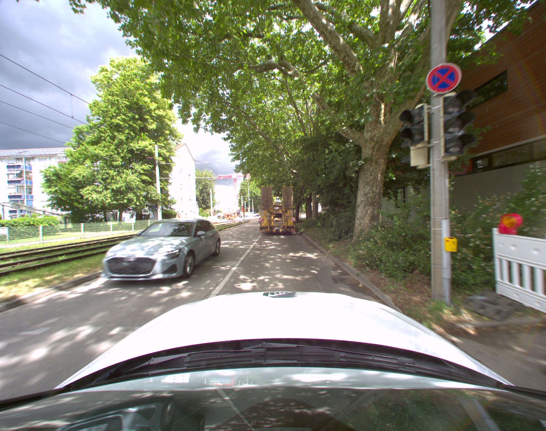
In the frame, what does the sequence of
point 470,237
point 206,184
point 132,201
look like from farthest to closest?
point 206,184 → point 132,201 → point 470,237

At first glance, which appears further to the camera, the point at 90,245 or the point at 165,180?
the point at 165,180

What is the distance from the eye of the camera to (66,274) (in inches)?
186

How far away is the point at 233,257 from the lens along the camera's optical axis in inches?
282

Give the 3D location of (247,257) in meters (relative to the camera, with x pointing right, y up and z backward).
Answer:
(-1.02, -1.50, -7.17)

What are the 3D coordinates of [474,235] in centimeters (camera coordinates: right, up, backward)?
(364, -38, -377)

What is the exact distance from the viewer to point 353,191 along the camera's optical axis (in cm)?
784

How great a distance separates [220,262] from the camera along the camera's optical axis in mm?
6260

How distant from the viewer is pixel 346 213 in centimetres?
817

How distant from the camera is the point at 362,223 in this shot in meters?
6.85

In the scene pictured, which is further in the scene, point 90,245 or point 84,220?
point 84,220

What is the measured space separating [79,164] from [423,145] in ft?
92.2

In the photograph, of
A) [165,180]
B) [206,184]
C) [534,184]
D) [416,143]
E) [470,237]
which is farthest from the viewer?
[206,184]

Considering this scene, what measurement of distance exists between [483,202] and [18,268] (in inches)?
475

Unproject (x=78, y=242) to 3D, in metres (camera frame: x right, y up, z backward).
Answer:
(-12.23, -1.75, -12.61)

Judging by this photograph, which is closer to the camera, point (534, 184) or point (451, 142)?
point (451, 142)

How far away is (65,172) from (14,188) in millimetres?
39436

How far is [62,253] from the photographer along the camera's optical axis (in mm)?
9605

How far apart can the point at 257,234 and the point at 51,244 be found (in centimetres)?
1214

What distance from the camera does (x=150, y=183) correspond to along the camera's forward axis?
23976mm

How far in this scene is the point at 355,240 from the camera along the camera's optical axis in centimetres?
657

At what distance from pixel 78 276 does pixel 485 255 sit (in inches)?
320

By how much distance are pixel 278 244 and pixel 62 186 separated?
69.8ft
